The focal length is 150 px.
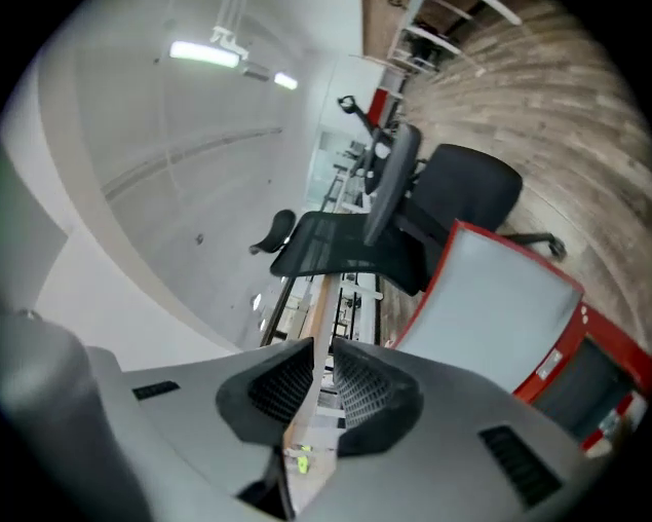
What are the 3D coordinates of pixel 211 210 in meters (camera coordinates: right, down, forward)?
(-2.675, -1.193, 3.051)

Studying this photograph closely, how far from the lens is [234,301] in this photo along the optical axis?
5.154 m

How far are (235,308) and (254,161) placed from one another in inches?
198.88

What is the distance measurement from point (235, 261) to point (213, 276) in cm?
110.3

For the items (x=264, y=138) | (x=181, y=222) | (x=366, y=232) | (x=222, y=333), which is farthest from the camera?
(x=222, y=333)

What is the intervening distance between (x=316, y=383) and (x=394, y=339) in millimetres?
994

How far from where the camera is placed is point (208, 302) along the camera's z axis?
148.44 inches

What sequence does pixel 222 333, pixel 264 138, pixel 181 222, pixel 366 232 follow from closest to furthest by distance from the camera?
1. pixel 366 232
2. pixel 181 222
3. pixel 264 138
4. pixel 222 333

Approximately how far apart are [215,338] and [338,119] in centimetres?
652.0

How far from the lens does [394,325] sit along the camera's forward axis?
1.199 meters

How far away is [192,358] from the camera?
3094mm

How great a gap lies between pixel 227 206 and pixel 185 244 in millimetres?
1538

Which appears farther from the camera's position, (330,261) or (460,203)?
(330,261)

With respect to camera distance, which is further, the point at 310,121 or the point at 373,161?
the point at 310,121

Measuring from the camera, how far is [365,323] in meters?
1.556

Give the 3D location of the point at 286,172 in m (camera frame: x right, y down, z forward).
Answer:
(-1.550, -3.553, 5.640)

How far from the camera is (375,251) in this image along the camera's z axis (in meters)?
0.601

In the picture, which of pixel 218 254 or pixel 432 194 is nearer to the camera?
pixel 432 194

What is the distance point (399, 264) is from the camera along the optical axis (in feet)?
1.891

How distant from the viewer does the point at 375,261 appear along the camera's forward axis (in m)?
0.567

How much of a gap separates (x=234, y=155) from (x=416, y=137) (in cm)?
438.7

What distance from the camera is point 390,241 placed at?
0.655 meters

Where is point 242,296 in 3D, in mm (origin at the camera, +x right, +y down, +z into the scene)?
(-3289, 1400, 5648)
